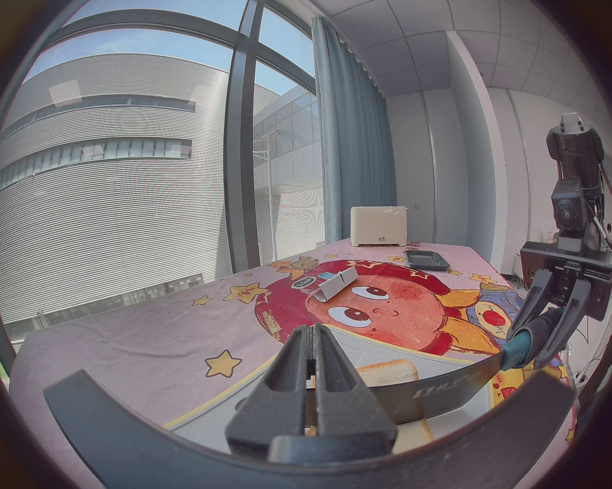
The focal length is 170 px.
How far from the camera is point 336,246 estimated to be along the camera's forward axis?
0.68 meters

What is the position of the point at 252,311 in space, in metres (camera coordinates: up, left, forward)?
(-0.102, 0.080, 0.233)

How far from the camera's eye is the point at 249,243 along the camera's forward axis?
2.321ft

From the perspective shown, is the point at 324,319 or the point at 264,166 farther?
the point at 264,166

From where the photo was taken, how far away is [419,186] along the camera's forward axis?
223.2 cm

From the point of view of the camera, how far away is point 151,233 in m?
0.53

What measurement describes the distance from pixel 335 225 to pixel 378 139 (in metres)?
1.53

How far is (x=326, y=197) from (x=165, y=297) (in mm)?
1011

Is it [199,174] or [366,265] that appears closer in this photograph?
[366,265]

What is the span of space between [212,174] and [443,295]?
3.034 ft

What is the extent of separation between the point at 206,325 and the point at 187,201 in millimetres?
652

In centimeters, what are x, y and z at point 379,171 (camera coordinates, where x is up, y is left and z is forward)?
(87.4, -89.0, 179.7)

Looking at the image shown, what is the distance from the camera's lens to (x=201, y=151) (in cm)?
63.3

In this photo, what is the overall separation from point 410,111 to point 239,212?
317.9cm

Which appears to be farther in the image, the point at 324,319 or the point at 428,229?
the point at 428,229

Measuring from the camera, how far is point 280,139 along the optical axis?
3.195 feet

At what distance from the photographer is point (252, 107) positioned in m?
0.62

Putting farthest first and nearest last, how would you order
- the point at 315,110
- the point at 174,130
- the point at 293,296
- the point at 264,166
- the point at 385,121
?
the point at 385,121 → the point at 315,110 → the point at 264,166 → the point at 174,130 → the point at 293,296

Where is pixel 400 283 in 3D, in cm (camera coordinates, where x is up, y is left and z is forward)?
(-7.9, -18.7, 29.6)

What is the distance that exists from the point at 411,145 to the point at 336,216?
7.706 ft

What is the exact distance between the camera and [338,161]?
0.98m

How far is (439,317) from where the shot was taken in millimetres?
175

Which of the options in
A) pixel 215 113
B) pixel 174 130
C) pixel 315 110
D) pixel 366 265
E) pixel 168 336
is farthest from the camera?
pixel 315 110
